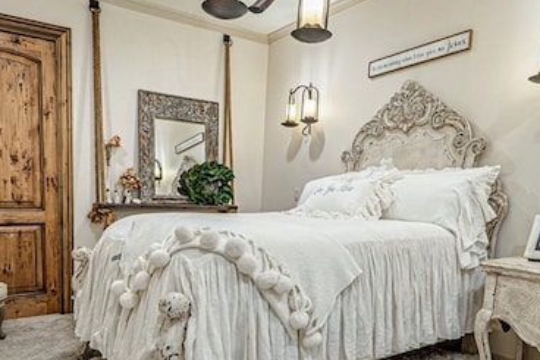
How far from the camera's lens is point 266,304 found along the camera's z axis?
1.60 metres

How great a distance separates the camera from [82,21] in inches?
133

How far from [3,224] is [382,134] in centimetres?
313

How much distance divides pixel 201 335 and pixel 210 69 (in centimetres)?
320

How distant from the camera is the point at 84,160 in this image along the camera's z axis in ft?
11.3

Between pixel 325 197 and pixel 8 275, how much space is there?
259 cm

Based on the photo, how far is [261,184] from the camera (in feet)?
14.9

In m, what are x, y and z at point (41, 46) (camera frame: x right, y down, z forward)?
(-1.93, -1.14, 3.22)

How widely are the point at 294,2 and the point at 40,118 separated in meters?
2.48

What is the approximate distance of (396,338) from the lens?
2045mm

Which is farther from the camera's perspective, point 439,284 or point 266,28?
point 266,28

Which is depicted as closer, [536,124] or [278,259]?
[278,259]

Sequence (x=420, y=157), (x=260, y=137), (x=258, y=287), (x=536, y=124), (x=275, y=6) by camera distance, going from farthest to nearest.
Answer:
(x=260, y=137) → (x=275, y=6) → (x=420, y=157) → (x=536, y=124) → (x=258, y=287)

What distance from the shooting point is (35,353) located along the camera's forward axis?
245 centimetres

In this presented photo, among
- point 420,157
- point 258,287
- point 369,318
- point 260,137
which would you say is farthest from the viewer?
point 260,137

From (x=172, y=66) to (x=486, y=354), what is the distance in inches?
135

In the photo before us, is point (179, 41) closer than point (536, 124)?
No

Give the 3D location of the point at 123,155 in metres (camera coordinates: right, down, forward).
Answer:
(-1.37, -0.24, 3.64)

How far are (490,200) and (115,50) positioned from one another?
10.8ft

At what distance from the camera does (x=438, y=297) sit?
218cm

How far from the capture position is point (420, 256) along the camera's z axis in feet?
6.91

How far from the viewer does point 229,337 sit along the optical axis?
4.97 ft

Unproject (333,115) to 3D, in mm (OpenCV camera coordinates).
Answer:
(606, -624, 3675)
